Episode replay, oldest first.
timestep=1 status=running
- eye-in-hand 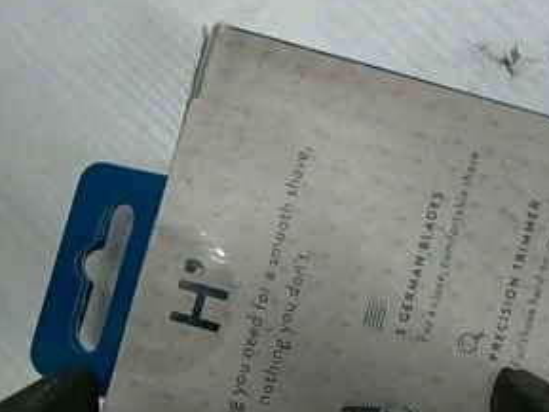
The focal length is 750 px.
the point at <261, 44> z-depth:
15.6 centimetres
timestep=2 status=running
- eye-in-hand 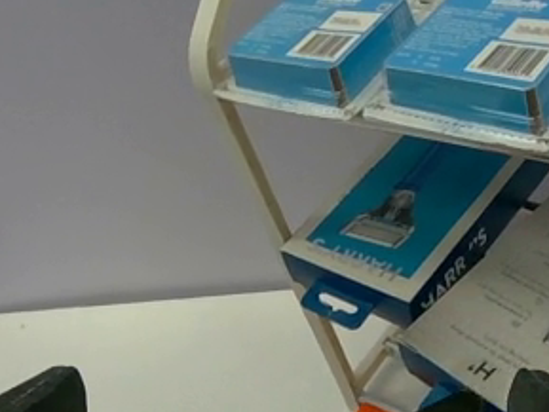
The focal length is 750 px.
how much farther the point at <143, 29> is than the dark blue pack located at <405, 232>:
13.3 centimetres
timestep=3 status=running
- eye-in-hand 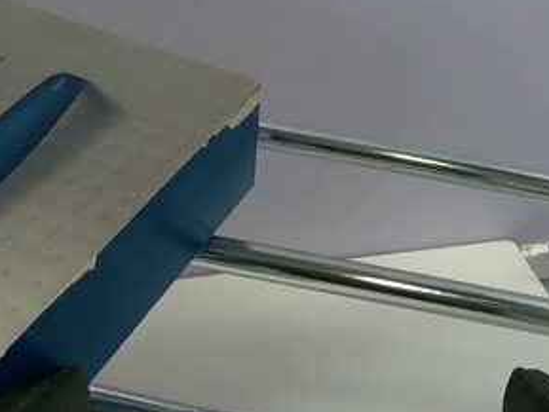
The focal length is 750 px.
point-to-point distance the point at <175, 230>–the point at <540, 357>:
32.4 centimetres
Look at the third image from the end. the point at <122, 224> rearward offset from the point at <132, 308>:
2.2 centimetres
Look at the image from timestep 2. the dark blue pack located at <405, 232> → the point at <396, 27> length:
14.5 centimetres
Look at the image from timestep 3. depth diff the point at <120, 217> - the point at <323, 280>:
-3.4 centimetres
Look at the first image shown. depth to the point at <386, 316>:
14.9 centimetres
